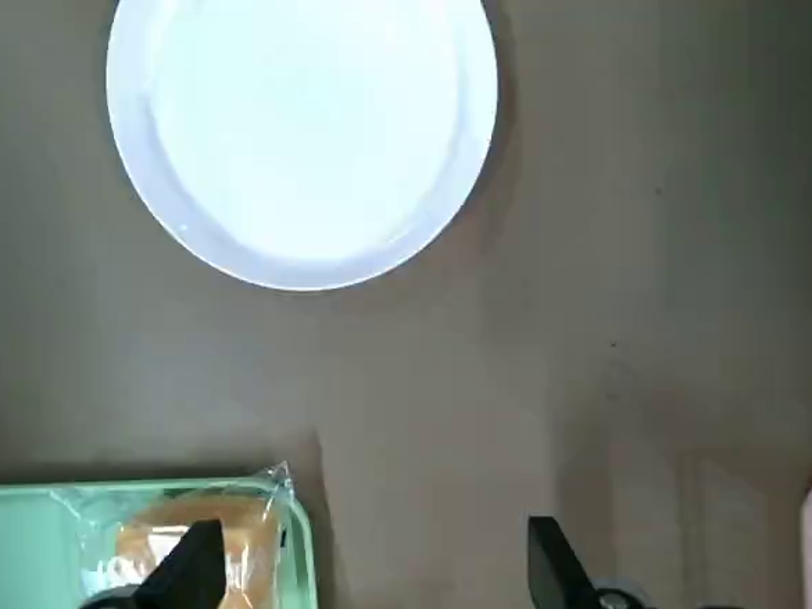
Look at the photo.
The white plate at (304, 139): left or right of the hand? left
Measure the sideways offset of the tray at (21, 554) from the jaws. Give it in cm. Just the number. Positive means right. -21.8
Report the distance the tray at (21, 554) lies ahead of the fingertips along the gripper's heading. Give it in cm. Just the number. 14.5
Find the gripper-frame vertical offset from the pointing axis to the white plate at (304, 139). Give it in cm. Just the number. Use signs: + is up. 13.9
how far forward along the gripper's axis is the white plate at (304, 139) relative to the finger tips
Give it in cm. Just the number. 13.2
